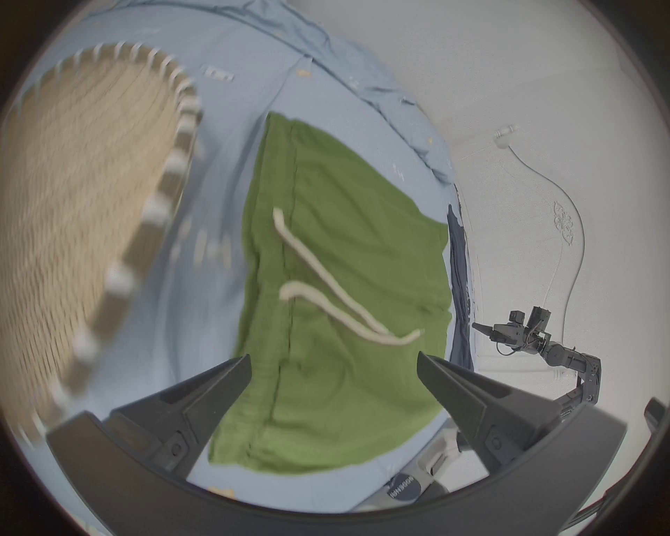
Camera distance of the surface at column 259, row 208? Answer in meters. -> 0.134 m
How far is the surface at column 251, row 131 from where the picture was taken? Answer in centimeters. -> 16.4 cm
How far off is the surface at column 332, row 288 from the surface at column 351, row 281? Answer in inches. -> 1.2 in
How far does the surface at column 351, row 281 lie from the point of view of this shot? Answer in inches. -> 7.7 in
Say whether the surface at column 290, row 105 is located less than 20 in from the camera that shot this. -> Yes
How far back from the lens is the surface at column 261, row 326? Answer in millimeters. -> 115 mm
